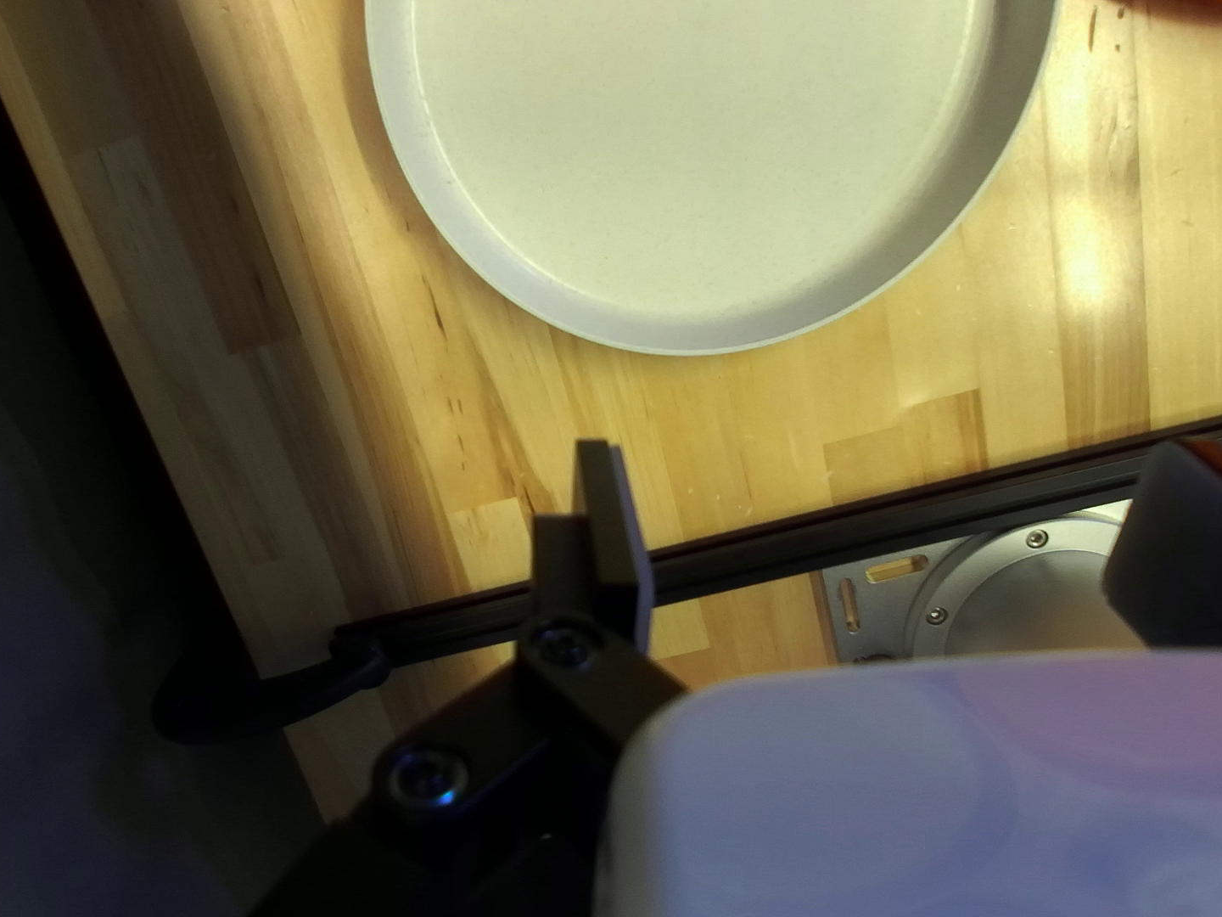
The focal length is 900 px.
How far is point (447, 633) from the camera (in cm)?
43.7
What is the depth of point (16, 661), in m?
0.43
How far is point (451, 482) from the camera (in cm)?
41.8
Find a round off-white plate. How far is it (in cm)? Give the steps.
Position in the image: (693, 164)
Opposite edges: (407, 177), (989, 177)
Span in the image = 989 - 407 = 582 px
Physical span: about 22.4 cm
Distance = focal length * physical span / span in the image = 900 * 22.4 / 582 = 34.6 cm
